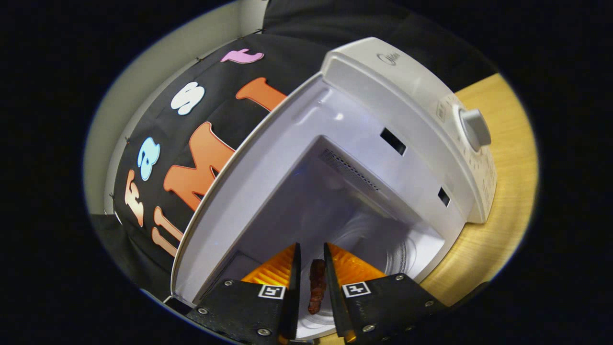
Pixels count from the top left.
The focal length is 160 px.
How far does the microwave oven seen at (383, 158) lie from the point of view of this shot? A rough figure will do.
approx. 8 centimetres
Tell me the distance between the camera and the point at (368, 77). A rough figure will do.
approx. 6 centimetres
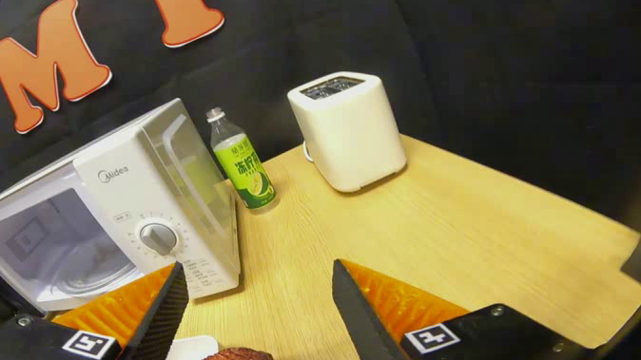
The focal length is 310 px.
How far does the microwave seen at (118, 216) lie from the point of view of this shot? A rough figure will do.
approx. 26 centimetres
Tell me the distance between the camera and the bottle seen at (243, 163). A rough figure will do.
approx. 47 centimetres
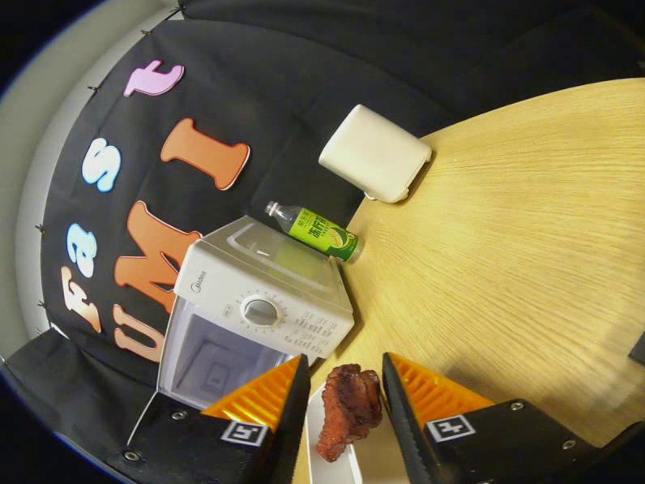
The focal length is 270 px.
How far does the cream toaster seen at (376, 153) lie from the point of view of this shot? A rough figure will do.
approx. 36 centimetres
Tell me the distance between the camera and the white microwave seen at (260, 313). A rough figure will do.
approx. 30 centimetres
